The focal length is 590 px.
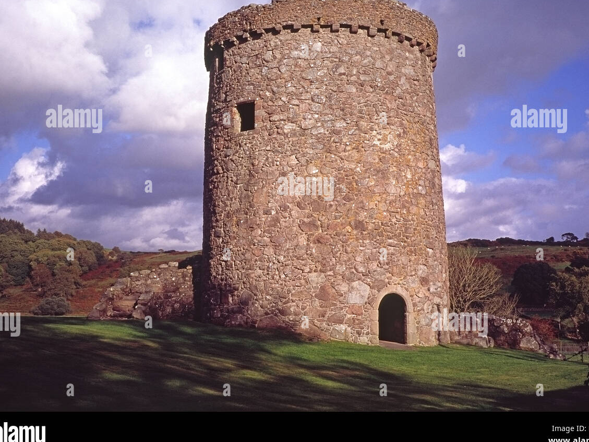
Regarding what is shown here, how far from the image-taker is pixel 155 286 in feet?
55.4

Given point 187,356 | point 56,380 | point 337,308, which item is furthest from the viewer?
point 337,308

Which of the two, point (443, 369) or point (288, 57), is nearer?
point (443, 369)

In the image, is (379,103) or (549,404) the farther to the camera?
(379,103)

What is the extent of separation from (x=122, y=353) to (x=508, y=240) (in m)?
55.3

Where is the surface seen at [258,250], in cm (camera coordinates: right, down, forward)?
(-90, 74, 1490)

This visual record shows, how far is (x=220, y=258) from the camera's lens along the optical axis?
617 inches

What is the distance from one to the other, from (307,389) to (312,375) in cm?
128

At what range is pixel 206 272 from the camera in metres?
16.3

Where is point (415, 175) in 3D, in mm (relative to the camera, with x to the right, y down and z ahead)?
(3144, -1185, 15410)

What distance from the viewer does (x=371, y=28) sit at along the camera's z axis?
1502 centimetres

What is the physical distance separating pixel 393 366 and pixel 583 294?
2266 cm

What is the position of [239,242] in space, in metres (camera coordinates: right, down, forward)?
(-1.40, 0.56, 15.20)

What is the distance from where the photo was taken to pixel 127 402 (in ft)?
22.9

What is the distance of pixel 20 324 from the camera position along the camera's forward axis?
39.4 ft

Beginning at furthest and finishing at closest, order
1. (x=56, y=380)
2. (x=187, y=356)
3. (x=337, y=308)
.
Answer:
(x=337, y=308)
(x=187, y=356)
(x=56, y=380)

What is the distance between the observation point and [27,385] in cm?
737

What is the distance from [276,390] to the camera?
843 centimetres

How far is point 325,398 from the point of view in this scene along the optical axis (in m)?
8.09

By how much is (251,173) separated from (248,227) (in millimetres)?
1377

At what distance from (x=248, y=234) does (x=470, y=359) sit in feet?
20.0

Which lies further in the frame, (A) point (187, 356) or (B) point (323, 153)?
(B) point (323, 153)

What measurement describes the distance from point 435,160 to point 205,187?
21.3 ft
